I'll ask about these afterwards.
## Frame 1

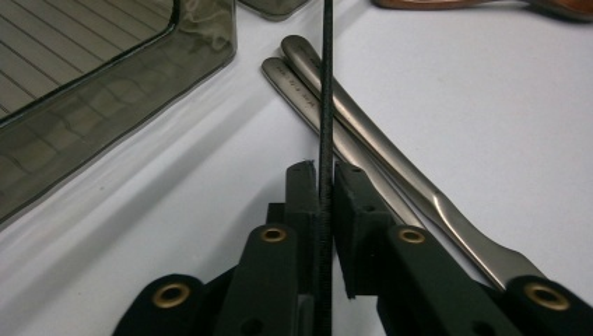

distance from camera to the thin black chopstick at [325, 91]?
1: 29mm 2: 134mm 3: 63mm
2
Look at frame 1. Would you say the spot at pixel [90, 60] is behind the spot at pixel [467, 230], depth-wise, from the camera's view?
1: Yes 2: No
1
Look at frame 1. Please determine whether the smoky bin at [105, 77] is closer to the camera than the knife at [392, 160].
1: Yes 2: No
1
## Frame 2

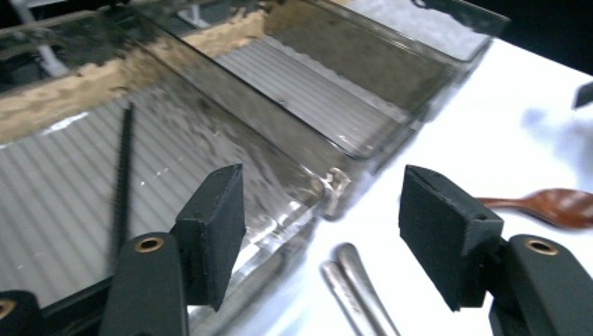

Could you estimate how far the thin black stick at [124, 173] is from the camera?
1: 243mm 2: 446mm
1
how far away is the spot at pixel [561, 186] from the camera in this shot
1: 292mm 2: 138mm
1
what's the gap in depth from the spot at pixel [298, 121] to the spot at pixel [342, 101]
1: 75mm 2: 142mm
2
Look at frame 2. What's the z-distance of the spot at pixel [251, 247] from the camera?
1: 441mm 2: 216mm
2
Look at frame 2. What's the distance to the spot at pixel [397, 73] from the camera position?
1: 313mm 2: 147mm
1
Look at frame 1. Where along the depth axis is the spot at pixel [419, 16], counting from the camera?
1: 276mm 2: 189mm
2
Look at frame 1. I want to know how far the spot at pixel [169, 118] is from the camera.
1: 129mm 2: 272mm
1
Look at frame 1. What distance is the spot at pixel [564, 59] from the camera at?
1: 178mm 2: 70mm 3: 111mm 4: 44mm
1
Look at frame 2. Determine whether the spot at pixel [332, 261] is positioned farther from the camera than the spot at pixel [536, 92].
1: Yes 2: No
2
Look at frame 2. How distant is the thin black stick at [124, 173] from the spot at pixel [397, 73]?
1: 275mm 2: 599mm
1
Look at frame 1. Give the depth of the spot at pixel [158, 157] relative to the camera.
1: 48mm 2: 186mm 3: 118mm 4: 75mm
3
